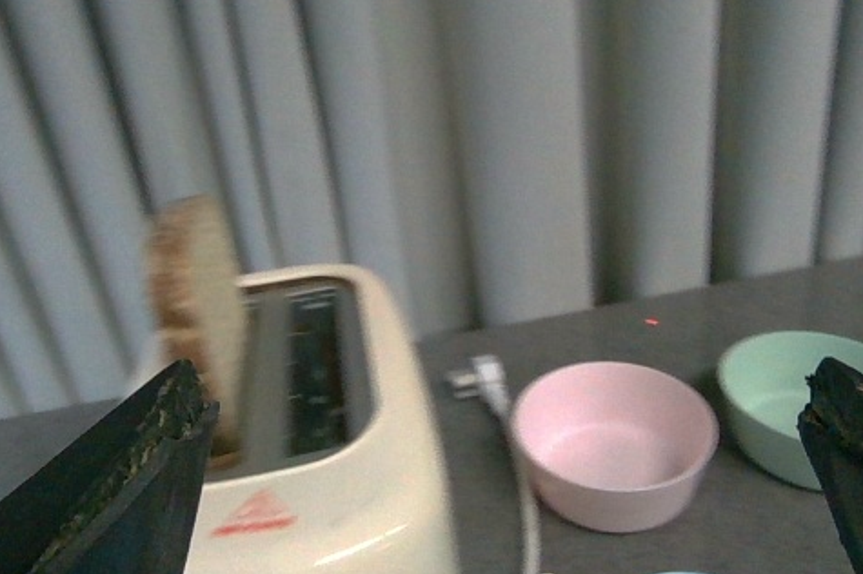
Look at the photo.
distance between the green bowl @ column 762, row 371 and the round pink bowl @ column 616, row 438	11.4 cm
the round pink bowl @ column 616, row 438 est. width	11.3 cm
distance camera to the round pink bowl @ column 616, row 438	46.9 cm
